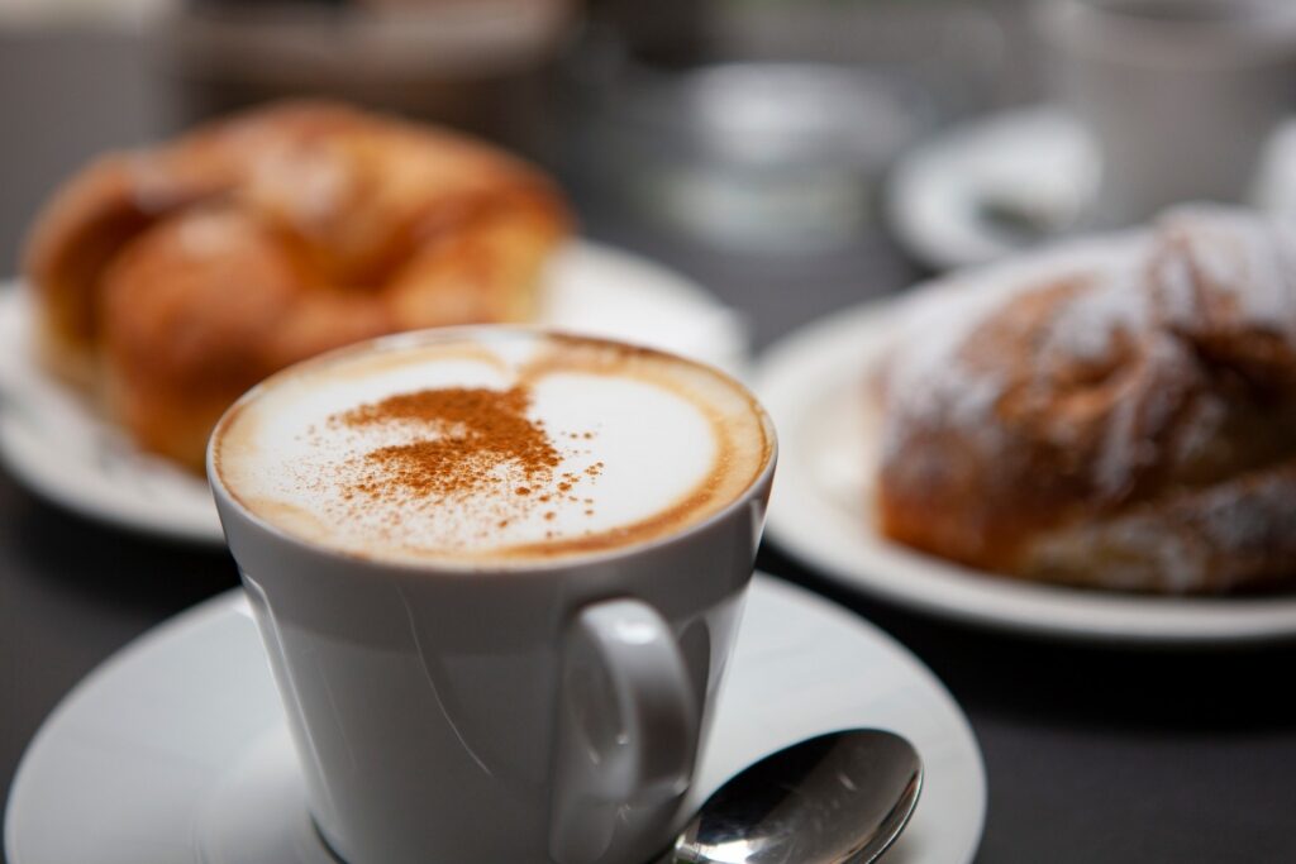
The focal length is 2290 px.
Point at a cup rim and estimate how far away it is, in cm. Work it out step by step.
Position in the image: (489, 564)
Edge pixels: (205, 461), (772, 464)
Span in pixels = sqrt((772 - 205)^2 + (464 - 461)^2) = 567 px
True span: about 8.1 cm
Distance = focal length * true span / span in pixels = 2290 * 8.1 / 567 = 32.7 cm
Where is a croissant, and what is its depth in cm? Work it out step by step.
Position in the image: (274, 257)
Edge pixels: (41, 311), (553, 191)
Span in pixels = sqrt((553 - 41)^2 + (311 - 191)^2) = 526 px
True span: about 13.3 cm
Distance = focal length * true span / span in pixels = 2290 * 13.3 / 526 = 57.9 cm
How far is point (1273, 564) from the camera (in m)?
0.435
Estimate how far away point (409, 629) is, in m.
0.328
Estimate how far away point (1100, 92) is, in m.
0.630
